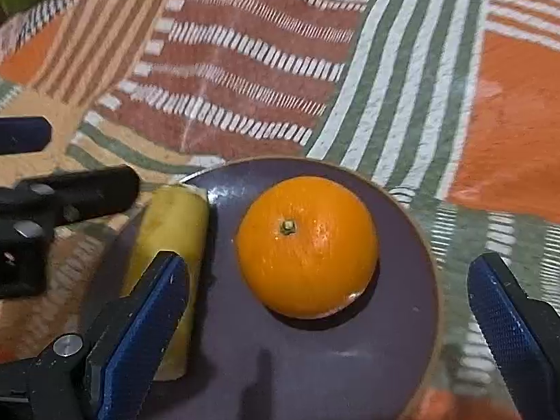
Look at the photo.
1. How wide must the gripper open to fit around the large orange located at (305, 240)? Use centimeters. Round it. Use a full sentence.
The large orange located at (305, 240) is approximately 6 cm in width.
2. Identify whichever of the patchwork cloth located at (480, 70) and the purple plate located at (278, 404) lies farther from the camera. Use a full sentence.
Of the patchwork cloth located at (480, 70) and the purple plate located at (278, 404), the one farther from the camera is the patchwork cloth.
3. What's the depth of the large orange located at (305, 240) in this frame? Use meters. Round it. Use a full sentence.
The z-distance from the camera to the large orange located at (305, 240) is 0.18 m.
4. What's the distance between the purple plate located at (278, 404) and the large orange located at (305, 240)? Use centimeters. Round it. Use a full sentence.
Going straight from the purple plate located at (278, 404) to the large orange located at (305, 240) covers 8 cm.
